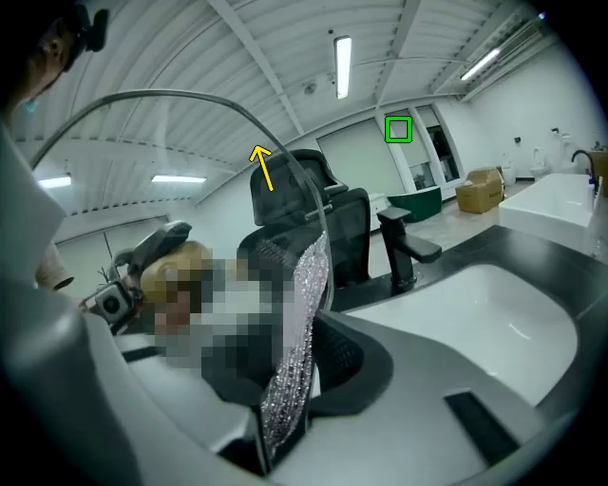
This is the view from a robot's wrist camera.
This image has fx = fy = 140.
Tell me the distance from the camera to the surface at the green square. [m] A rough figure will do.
2.6 meters
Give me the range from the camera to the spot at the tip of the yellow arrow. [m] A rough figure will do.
3.1 meters
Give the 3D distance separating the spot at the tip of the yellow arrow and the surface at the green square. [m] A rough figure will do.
3.5 meters
